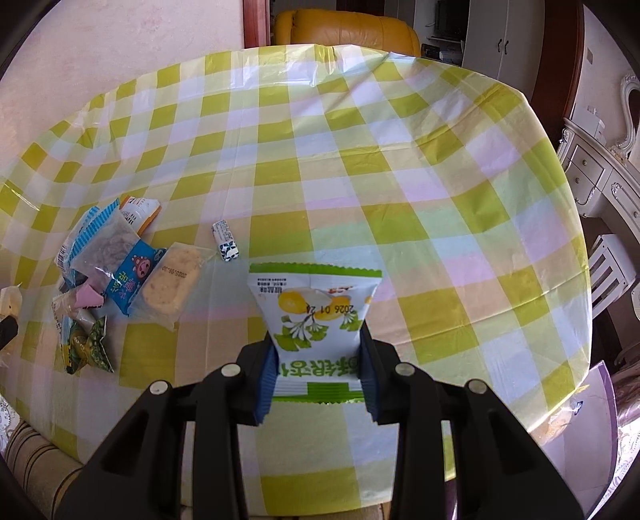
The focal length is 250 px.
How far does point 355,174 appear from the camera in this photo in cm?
28.2

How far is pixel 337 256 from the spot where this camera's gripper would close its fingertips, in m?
0.090

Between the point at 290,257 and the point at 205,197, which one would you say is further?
the point at 205,197

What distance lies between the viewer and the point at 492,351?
150 mm

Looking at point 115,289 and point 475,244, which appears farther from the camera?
point 475,244

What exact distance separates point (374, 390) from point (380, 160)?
0.948 feet

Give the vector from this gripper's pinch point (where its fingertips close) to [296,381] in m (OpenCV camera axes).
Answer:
(-0.011, 0.015, -0.029)

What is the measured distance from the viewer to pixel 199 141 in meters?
0.342

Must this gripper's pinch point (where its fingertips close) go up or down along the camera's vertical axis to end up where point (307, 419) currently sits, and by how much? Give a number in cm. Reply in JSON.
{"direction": "down", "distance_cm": 5.8}

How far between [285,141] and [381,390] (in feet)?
1.159

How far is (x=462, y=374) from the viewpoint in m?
0.141

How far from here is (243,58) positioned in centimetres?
34.7

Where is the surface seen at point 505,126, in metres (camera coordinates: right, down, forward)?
(0.228, -0.168, 0.202)

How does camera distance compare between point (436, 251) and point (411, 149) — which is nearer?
point (436, 251)

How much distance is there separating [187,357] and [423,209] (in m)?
0.261

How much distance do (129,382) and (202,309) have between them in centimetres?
8.9

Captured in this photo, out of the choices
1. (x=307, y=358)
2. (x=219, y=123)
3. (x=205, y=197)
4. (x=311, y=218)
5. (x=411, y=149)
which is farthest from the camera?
(x=219, y=123)

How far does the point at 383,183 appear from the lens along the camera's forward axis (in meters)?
0.271

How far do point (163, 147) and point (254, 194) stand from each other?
0.828 ft

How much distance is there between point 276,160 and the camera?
1.008 feet

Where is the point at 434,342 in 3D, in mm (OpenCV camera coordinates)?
(84, 57, 159)

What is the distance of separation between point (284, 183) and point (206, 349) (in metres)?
0.200

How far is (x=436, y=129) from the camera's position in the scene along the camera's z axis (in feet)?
0.932

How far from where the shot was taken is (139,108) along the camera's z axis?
334mm

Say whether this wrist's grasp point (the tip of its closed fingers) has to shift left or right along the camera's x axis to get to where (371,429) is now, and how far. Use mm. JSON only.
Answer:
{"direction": "right", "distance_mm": 31}

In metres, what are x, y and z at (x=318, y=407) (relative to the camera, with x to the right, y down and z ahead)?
(0.000, 0.088, 0.133)

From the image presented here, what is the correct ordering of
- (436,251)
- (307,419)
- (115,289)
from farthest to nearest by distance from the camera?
(436,251) → (115,289) → (307,419)
